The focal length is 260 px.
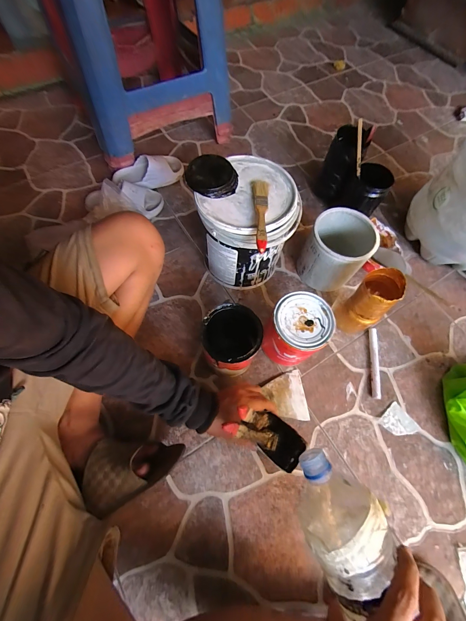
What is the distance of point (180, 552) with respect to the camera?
417mm

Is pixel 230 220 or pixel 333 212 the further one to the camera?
pixel 333 212

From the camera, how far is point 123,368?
33.5 cm

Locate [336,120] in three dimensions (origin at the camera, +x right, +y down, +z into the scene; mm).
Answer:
(346, -636, 877)

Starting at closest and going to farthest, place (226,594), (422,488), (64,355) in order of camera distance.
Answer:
(64,355) < (226,594) < (422,488)

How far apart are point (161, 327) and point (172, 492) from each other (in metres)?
0.30

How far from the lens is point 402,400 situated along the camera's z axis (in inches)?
20.61

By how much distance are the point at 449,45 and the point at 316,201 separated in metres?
1.15

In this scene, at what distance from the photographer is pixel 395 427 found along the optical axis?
1.649 feet

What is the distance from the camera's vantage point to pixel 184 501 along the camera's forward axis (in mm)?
440

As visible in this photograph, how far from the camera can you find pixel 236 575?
408 mm

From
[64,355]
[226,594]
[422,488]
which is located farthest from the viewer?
[422,488]

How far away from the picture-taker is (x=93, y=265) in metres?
0.39

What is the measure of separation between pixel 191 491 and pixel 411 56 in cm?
177.4

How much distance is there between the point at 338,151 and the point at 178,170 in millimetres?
410

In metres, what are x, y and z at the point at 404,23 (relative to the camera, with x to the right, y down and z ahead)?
(0.790, -1.323, 1.210)

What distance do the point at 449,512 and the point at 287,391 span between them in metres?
0.33

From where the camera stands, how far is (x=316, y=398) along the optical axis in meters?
0.52

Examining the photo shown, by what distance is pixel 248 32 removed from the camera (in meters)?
1.07

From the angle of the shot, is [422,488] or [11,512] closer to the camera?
[11,512]

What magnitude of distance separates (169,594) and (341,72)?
1572mm

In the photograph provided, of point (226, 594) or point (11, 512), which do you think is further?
point (226, 594)

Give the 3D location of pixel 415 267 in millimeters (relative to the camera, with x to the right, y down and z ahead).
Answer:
(459, -109, 662)
